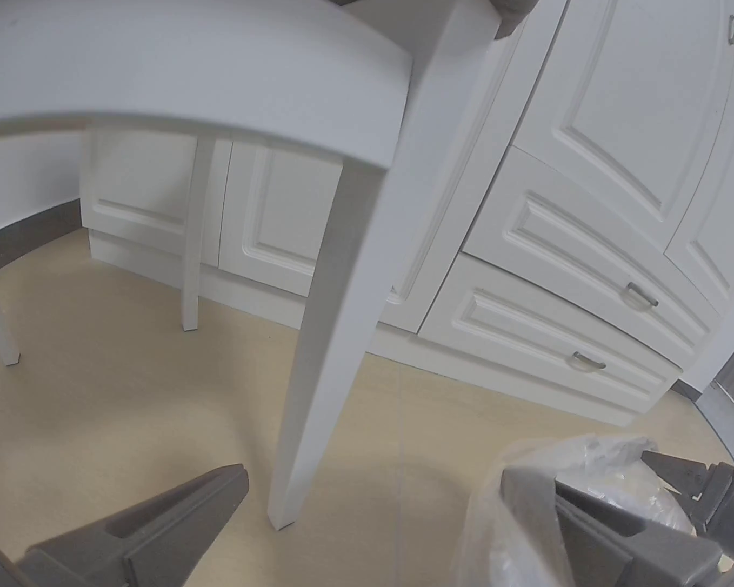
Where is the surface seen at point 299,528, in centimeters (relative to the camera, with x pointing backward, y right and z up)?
(-24.3, -7.9, -26.0)

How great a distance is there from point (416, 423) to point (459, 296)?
0.771 feet

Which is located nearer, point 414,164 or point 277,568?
point 414,164

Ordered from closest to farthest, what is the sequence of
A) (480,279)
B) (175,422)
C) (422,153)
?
(422,153)
(175,422)
(480,279)

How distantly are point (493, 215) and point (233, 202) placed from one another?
42.4 centimetres

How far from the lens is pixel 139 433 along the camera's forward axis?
0.27 m

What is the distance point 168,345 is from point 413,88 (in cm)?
50.4

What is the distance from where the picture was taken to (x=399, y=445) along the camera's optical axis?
0.39 m

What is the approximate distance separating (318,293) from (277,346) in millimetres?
420

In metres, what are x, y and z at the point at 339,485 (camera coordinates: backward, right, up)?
(-0.306, -0.037, -0.244)

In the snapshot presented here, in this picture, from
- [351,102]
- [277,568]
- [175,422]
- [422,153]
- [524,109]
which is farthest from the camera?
[524,109]

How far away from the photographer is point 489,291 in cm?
47.4

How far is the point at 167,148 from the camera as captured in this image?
41.1cm

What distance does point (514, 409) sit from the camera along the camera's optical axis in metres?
0.55

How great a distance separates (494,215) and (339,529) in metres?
0.49

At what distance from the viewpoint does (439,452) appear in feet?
1.31

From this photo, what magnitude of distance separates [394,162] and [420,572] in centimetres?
39.3

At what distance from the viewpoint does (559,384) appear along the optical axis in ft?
1.83

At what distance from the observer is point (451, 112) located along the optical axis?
0.282 feet

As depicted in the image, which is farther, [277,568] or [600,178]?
[600,178]

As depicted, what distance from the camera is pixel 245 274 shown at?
50.4 cm

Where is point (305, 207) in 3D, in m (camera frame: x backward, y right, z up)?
(-0.445, -0.099, 0.139)

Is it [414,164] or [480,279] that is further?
[480,279]
